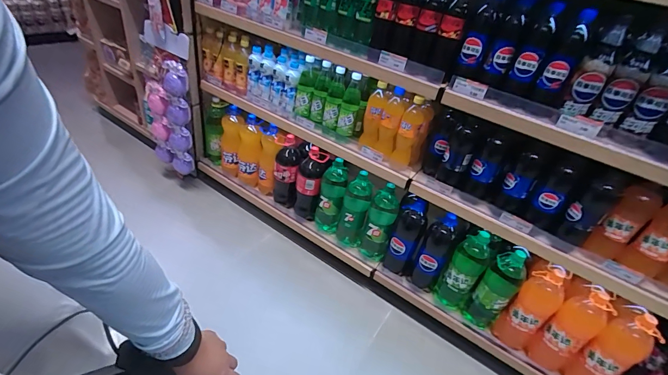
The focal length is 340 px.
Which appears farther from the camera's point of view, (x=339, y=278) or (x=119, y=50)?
(x=119, y=50)

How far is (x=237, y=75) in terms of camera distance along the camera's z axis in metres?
1.43

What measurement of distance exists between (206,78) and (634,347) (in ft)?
5.78

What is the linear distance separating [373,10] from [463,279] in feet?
2.90

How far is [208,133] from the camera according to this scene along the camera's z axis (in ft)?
5.41

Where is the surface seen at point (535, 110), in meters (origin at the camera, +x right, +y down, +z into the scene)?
(0.490, -0.188, 0.822)

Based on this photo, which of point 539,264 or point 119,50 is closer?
point 539,264

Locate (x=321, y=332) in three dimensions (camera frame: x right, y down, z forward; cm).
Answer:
(-4.3, 50.7, 118.5)

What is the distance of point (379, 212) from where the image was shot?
4.309ft

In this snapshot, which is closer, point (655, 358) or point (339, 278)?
point (655, 358)

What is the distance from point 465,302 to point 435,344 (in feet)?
0.61

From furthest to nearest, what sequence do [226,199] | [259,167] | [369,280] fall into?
1. [226,199]
2. [259,167]
3. [369,280]

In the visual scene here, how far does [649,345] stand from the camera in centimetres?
87.1

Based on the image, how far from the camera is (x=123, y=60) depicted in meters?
1.83

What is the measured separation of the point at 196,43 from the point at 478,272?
1.48 m

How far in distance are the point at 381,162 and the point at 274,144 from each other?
52.8 centimetres

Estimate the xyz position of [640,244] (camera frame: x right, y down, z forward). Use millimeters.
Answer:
(746, 138, 824)

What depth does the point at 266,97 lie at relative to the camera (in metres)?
1.38

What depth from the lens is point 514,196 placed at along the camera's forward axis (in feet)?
3.13

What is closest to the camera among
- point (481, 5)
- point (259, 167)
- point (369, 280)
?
point (481, 5)

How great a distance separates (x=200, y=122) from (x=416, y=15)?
114.0 cm

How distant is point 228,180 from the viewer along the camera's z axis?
1.64 meters

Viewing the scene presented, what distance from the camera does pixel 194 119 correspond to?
166.0cm
